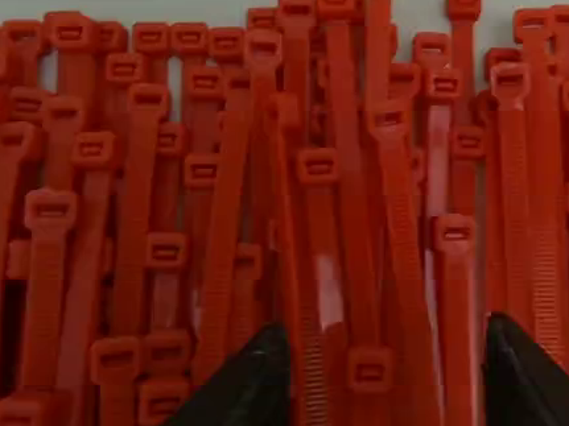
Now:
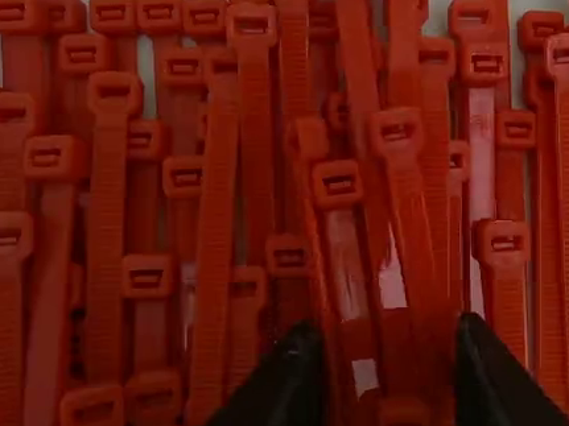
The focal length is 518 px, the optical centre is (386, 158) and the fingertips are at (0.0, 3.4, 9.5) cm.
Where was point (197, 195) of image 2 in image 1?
[211, 186]
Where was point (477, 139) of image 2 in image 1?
[434, 146]
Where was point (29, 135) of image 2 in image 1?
[79, 130]
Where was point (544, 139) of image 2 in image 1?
[491, 149]
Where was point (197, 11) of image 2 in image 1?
[220, 38]
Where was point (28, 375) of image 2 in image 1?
[65, 325]
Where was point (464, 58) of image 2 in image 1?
[426, 81]
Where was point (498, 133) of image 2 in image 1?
[452, 143]
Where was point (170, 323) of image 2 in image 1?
[183, 290]
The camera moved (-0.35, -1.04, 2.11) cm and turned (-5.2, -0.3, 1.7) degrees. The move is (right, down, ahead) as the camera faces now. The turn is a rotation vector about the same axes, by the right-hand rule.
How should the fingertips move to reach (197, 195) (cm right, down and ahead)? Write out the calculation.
Same point in image 1: (211, 186)
Lens distortion: small
Without the rotation = (211, 186) rotated by (5.2, 0.3, -1.7) degrees = (214, 144)
Shift in y = 144 − 195 = -51 px
Pixels from centre = 144 − 158 = -14 px
Depth = (focal length × move down − pixels from centre × move ahead) ÷ shift = (518 × (-1.04) − (-14) × 2.11) ÷ (-51) = (-538.72 − (-29.54)) ÷ (-51) = -509.18 ÷ (-51) = 10.0 cm
Right of the camera = (x − centre x) × depth ÷ focal length = (197 − 386) × 10.0 ÷ 518 = -3.6 cm
Down from the camera = (y − centre y) × depth ÷ focal length = (195 − 158) × 10.0 ÷ 518 = 0.7 cm
From the fingertips = (right, down, depth) − fingertips = (-3.6, 0.7, 10.0) − (0.0, 3.4, 9.5) = (-3.6, -2.7, 0.5) cm
Between the fingers? no
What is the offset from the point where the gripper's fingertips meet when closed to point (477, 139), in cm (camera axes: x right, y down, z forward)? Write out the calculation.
Same point in image 1: (434, 146)
Lens distortion: small
Without the rotation = (434, 146) rotated by (5.2, 0.3, -1.7) degrees = (436, 97)
Shift in y = 97 − 139 = -42 px
Pixels from centre = 97 − 158 = -61 px
Depth = (focal length × move down − pixels from centre × move ahead) ÷ shift = (518 × (-1.04) − (-61) × 2.11) ÷ (-42) = (-538.72 − (-128.71)) ÷ (-42) = -410.01 ÷ (-42) = 9.8 cm
Right of the camera = (x − centre x) × depth ÷ focal length = (477 − 386) × 9.8 ÷ 518 = 1.7 cm
Down from the camera = (y − centre y) × depth ÷ focal length = (139 − 158) × 9.8 ÷ 518 = -0.4 cm
From the fingertips = (right, down, depth) − fingertips = (1.7, -0.4, 9.8) − (0.0, 3.4, 9.5) = (1.7, -3.8, 0.3) cm
Between the fingers? no
